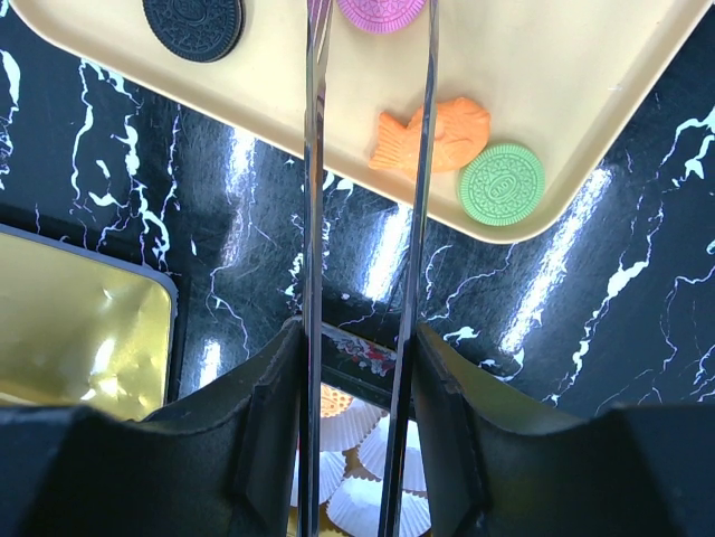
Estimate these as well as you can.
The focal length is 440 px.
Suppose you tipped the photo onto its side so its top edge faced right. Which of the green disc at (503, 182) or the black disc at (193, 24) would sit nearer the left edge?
the green disc
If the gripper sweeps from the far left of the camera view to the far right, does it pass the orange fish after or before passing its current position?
after
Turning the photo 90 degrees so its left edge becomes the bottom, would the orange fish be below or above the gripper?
above
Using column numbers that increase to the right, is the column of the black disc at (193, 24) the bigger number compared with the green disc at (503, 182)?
no
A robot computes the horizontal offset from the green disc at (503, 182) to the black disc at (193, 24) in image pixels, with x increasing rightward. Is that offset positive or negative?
negative
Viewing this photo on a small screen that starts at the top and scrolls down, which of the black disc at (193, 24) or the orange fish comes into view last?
the orange fish
